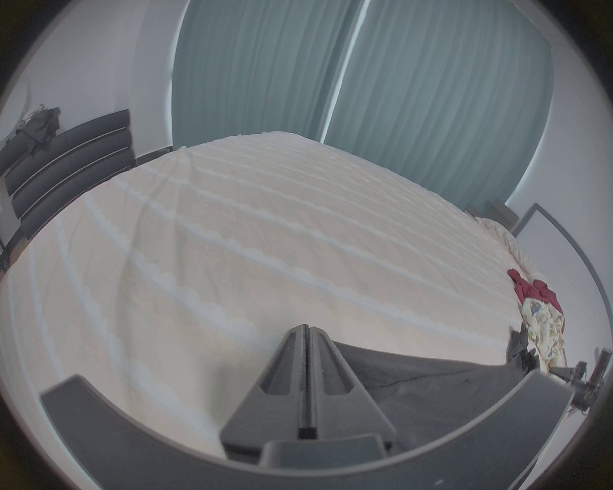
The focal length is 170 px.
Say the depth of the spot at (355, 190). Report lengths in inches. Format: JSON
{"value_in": 16.2}
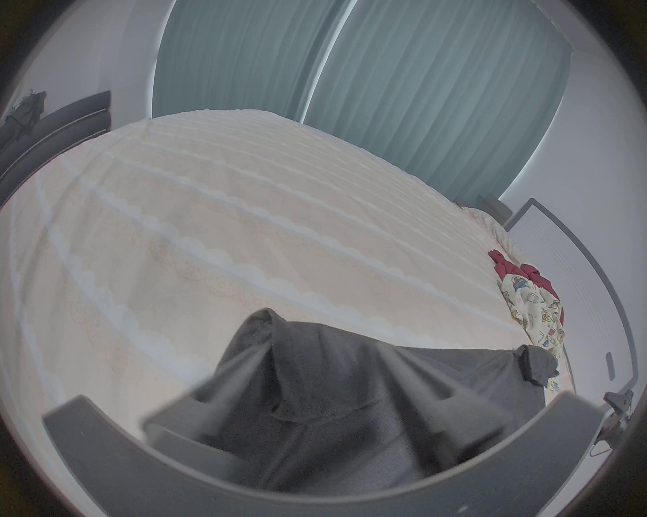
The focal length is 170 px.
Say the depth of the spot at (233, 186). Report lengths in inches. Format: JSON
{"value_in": 7.6}
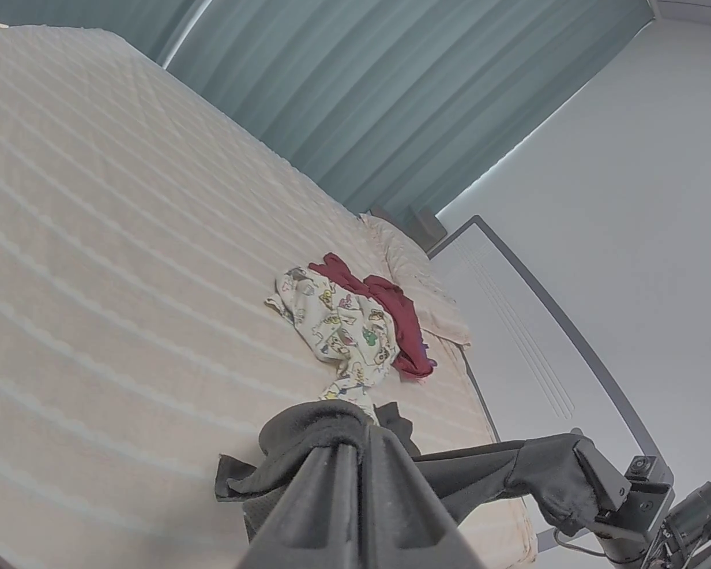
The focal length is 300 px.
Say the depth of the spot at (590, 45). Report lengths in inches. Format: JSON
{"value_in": 47.9}
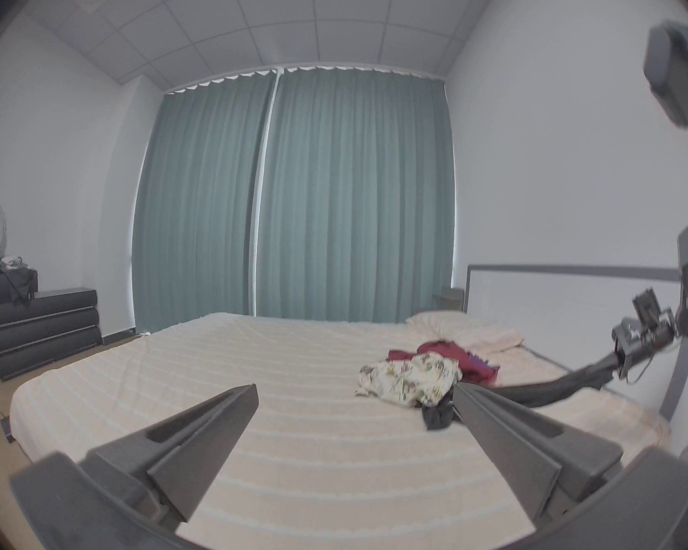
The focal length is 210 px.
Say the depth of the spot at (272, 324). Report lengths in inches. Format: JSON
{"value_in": 54.2}
